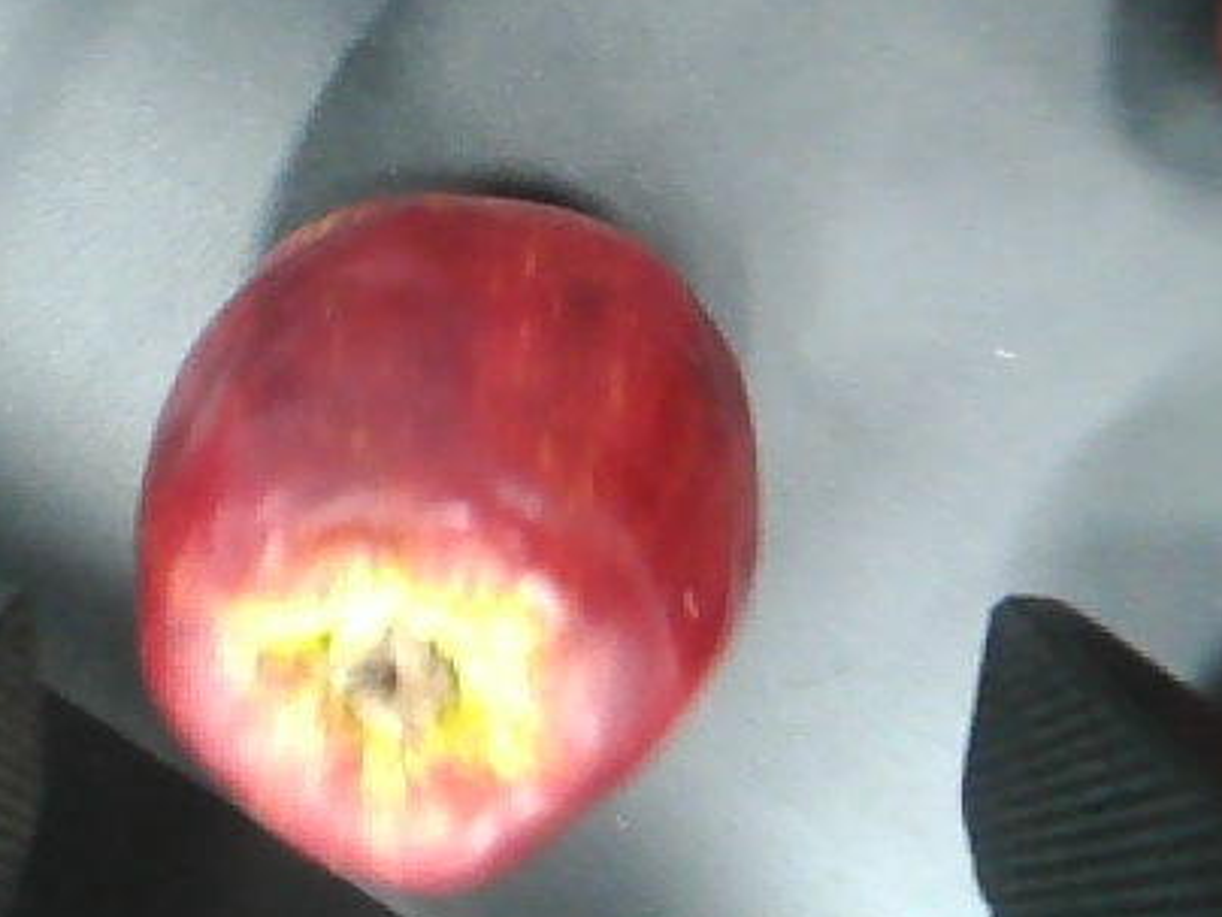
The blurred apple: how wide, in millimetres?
71mm.
